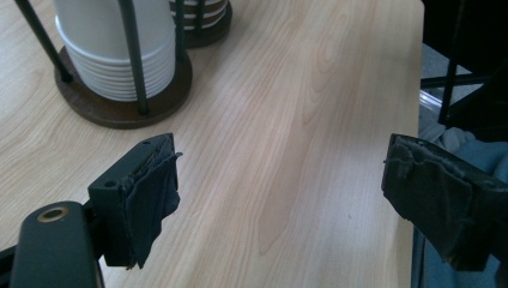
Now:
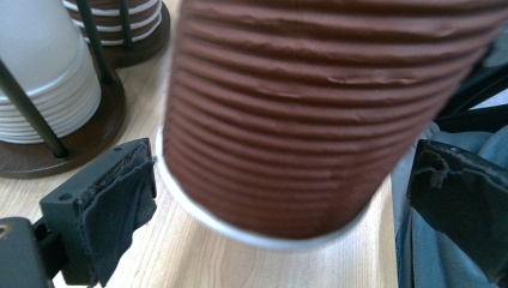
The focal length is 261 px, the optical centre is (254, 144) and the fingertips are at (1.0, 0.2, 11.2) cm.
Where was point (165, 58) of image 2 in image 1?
[225, 45]
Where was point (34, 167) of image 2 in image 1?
[123, 119]
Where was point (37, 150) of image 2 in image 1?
[126, 107]
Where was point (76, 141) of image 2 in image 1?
[154, 103]
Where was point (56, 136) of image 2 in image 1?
[146, 96]
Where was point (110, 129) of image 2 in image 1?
[180, 97]
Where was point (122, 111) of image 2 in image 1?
[190, 84]
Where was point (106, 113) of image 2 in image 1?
[179, 83]
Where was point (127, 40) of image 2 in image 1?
[198, 26]
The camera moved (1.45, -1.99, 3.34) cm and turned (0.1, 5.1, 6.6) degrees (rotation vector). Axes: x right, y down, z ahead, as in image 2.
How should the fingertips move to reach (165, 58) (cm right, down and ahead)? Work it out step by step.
Same point in image 1: (225, 45)
Lens distortion: small
Corrected for the turn = (225, 45) rotated by (-0.1, -5.1, -6.6) degrees = (190, 49)
Shift in x = 190 - 165 = 25 px
Pixels from centre = 190 - 254 = -64 px
Depth = (focal length * move right - pixels from centre * move ahead) / shift = (261 * 1.45 - (-64) * 3.34) / 25 = (378.45 - (-213.76)) / 25 = 592.21 / 25 = 23.7 cm
Right of the camera = (x - centre x) * depth / focal length = (165 - 254) * 23.7 / 261 = -8.1 cm
Down from the camera = (y - centre y) * depth / focal length = (58 - 144) * 23.7 / 261 = -7.8 cm
Offset = (right, down, depth) - fingertips = (-8.1, -7.8, 23.7) - (1.0, 0.2, 11.2) = (-9.1, -8.0, 12.5) cm
Is that point where the fingertips would close? no
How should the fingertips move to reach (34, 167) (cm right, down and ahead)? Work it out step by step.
Same point in image 1: (123, 119)
Lens distortion: small
Corrected for the turn = (123, 119) rotated by (-0.1, -5.1, -6.6) degrees = (90, 136)
Shift in x = 90 - 34 = 56 px
Pixels from centre = 90 - 254 = -164 px
Depth = (focal length * move right - pixels from centre * move ahead) / shift = (261 * 1.45 - (-164) * 3.34) / 56 = (378.45 - (-547.76)) / 56 = 926.21 / 56 = 16.5 cm
Right of the camera ≈ -14.1 cm
Down from the camera ≈ 1.5 cm
Offset = (right, down, depth) - fingertips = (-14.1, 1.5, 16.5) - (1.0, 0.2, 11.2) = (-15.1, 1.3, 5.3) cm
Is that point where the fingertips would close? no
